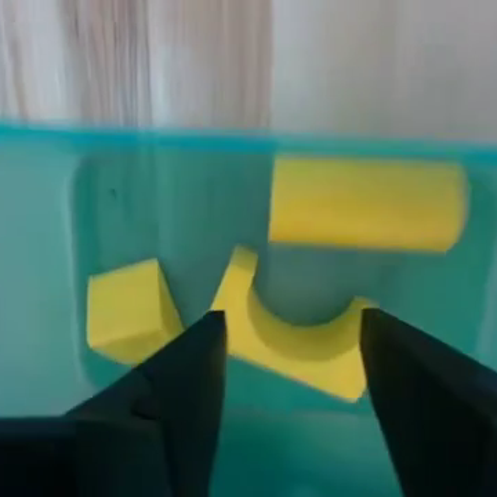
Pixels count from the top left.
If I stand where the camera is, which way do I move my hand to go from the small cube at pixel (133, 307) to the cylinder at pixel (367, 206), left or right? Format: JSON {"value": "right"}
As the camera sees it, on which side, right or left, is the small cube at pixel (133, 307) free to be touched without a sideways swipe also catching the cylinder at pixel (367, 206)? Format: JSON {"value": "left"}
